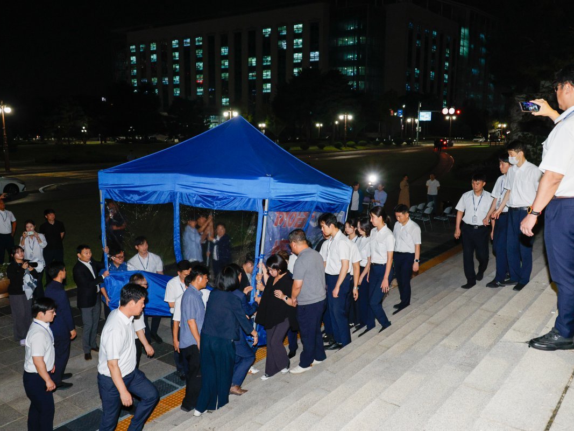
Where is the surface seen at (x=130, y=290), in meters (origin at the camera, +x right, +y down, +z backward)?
(-1.54, 0.73, -4.49)

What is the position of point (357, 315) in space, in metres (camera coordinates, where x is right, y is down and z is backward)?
(1.09, 1.55, -7.00)

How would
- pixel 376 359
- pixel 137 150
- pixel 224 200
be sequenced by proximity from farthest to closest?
pixel 137 150 → pixel 224 200 → pixel 376 359

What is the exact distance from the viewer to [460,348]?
4.24 metres

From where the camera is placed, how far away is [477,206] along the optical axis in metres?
7.12

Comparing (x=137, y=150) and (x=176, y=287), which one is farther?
(x=137, y=150)

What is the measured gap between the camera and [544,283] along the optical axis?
592 cm

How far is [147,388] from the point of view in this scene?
461cm

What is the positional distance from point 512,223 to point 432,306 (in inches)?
66.4

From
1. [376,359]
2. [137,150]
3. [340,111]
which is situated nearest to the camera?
[376,359]

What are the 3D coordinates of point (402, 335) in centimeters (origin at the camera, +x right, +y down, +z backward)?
(150, 155, -583)

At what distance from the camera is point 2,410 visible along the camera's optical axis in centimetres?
542

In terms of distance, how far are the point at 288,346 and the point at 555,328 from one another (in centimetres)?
402

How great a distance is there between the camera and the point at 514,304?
5.12 m

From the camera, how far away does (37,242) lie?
336 inches

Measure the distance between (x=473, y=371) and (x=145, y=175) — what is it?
6.02 m

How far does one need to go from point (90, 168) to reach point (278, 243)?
35.1m

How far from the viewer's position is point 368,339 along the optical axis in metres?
6.09

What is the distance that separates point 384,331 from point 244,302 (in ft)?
6.83

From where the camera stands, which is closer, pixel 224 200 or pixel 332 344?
pixel 332 344

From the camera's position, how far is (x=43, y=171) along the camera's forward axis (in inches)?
1444

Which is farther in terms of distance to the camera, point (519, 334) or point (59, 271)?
point (59, 271)

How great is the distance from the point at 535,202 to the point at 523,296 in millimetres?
2710
